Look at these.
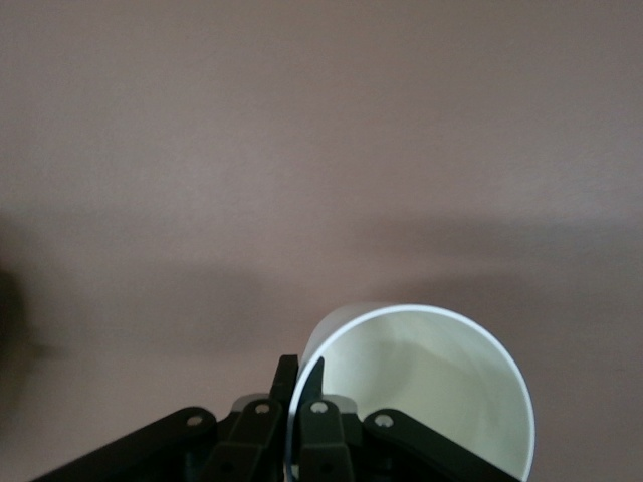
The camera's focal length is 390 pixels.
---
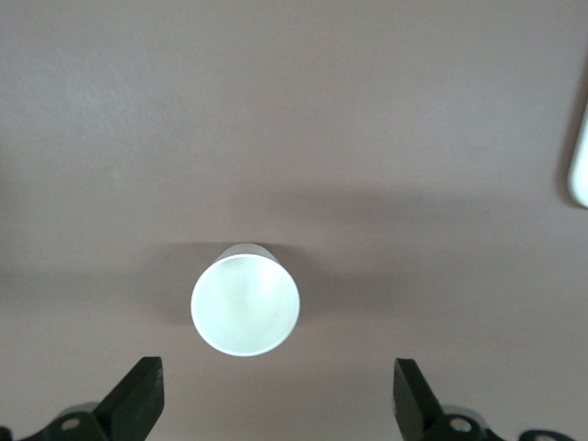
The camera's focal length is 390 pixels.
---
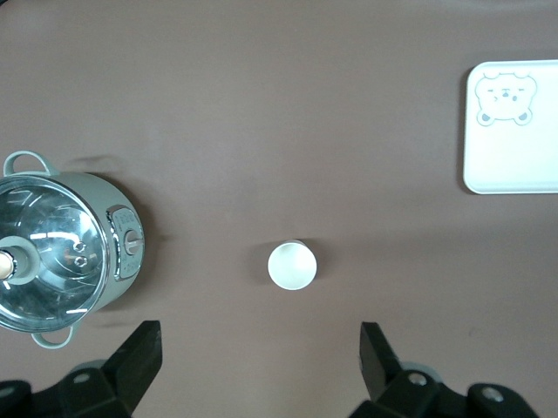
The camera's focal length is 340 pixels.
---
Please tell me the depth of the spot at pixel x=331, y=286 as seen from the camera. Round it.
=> 62 centimetres
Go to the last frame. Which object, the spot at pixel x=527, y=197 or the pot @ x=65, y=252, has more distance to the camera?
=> the spot at pixel x=527, y=197
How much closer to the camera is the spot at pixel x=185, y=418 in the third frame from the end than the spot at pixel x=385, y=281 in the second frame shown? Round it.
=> 27 centimetres
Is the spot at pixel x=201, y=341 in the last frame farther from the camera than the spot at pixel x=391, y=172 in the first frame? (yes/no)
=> yes
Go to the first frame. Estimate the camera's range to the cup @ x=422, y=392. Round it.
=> 19 centimetres
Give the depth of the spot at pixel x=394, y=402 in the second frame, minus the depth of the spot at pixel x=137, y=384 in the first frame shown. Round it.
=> -17 centimetres
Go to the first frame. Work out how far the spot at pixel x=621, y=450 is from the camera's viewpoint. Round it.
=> 31 centimetres
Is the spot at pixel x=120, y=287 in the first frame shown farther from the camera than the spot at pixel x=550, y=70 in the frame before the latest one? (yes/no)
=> no
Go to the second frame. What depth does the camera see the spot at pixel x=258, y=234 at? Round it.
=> 35 centimetres
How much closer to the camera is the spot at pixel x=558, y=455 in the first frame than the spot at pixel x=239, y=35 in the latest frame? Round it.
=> 27 centimetres
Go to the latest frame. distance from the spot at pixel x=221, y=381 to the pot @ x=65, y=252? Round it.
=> 37 centimetres
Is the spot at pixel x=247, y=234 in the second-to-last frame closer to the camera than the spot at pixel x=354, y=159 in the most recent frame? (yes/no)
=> yes
